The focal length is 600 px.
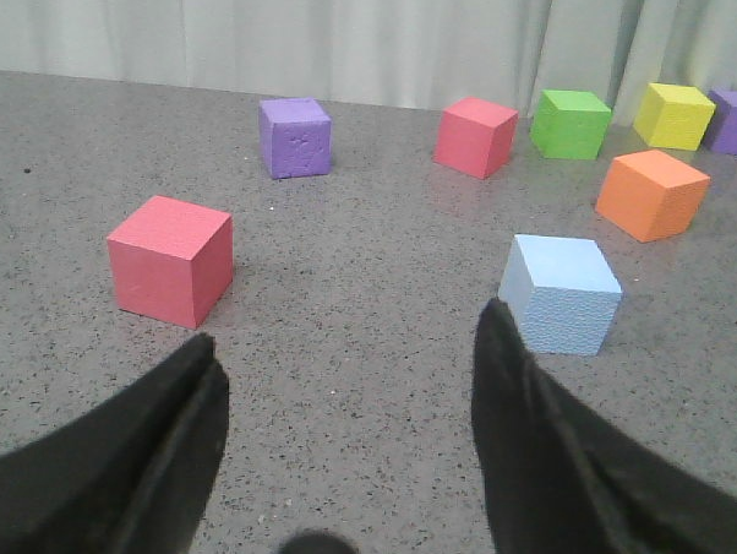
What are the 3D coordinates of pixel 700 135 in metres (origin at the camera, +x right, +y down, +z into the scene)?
(0.399, -0.170, 0.723)

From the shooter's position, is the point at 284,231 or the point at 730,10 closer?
the point at 284,231

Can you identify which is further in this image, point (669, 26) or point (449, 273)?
point (669, 26)

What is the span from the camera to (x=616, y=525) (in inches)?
2.85

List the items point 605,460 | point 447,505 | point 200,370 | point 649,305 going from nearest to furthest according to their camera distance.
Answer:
point 605,460 < point 200,370 < point 447,505 < point 649,305

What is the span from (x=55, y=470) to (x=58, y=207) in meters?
0.513

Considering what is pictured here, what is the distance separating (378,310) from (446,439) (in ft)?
0.385

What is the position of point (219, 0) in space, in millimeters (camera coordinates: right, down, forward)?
(-176, -327, 699)

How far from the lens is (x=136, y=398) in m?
0.087

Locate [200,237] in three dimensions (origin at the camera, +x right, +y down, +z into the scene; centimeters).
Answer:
(-11.2, -2.7, 39.9)

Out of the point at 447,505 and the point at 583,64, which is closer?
the point at 447,505

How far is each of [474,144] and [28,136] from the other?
0.462 meters

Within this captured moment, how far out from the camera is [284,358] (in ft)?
1.323

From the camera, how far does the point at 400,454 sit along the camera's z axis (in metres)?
0.353

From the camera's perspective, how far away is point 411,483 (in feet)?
1.112

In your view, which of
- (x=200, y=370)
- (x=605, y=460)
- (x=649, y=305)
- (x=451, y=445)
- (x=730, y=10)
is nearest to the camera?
(x=605, y=460)

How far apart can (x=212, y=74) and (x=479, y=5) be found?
33.9 cm

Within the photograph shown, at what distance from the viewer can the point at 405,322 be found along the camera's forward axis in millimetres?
441

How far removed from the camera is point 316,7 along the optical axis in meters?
0.706

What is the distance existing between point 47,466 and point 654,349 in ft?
1.463

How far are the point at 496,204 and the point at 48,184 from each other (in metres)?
0.422

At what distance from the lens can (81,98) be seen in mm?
705

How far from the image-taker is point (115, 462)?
74 mm
